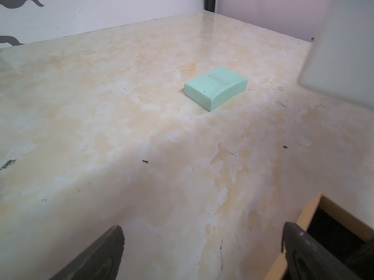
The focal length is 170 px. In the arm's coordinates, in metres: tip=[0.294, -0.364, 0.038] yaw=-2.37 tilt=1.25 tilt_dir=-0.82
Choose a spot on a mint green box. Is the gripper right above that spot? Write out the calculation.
Mint green box: pixel (214, 87)
Where the gripper would land: (198, 249)
Offset right in the image ≈ 0.017 m
Offset up in the image ≈ 0.174 m
Image right, in the arm's axes = (cos(yaw), sin(yaw)) = (cos(-2.37), sin(-2.37)) = (-0.717, -0.697)
Image up, in the arm's axes = (-sin(yaw), cos(yaw)) = (0.697, -0.717)
Move = offset right * image right + offset up * image up = 0.017 * (-0.717, -0.697) + 0.174 * (0.697, -0.717) = (0.109, -0.137) m
New position = tip + move = (0.294, -0.364) + (0.109, -0.137) = (0.403, -0.501) m
Length of the move = sqrt(0.109^2 + (-0.137)^2) = 0.175 m
Lined up (within 0.02 m)? 0.175 >= 0.02, so no
